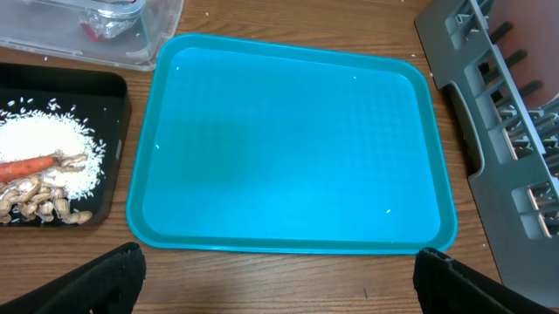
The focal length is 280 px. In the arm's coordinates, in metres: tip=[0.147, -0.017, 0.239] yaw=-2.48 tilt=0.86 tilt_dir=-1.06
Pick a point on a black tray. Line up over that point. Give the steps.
Black tray: at (88, 88)
Spot straight below the gripper: (241, 268)
Offset right in the picture ≈ -0.206 m
Offset up in the picture ≈ 0.210 m
Picture right, in the arm's axes = (cos(yaw), sin(yaw)) = (cos(-2.48), sin(-2.48)) = (-0.789, -0.614)
Picture up, in the arm's axes = (-sin(yaw), cos(yaw)) = (0.614, -0.789)
Move = offset right * picture right + offset up * picture up = -0.206 * (-0.789, -0.614) + 0.210 * (0.614, -0.789) = (0.291, -0.039) m
New position = tip + move = (0.147, -0.017) + (0.291, -0.039) = (0.438, -0.056) m
Distance to move = sqrt(0.291^2 + (-0.039)^2) = 0.294 m
Lined up before moving (within 0.02 m)? 0.294 >= 0.02, so no
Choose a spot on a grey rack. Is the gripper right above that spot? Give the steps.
Grey rack: at (513, 182)
Spot straight below the gripper: (241, 268)
Offset right in the picture ≈ 0.331 m
Offset up in the picture ≈ 0.103 m
Picture right, in the arm's axes = (cos(yaw), sin(yaw)) = (cos(-2.48), sin(-2.48)) = (-0.789, -0.614)
Picture up, in the arm's axes = (-sin(yaw), cos(yaw)) = (0.614, -0.789)
Move = offset right * picture right + offset up * picture up = 0.331 * (-0.789, -0.614) + 0.103 * (0.614, -0.789) = (-0.198, -0.285) m
New position = tip + move = (0.147, -0.017) + (-0.198, -0.285) = (-0.051, -0.302) m
Distance to move = sqrt((-0.198)^2 + (-0.285)^2) = 0.347 m
Lined up (within 0.02 m)? 0.347 >= 0.02, so no
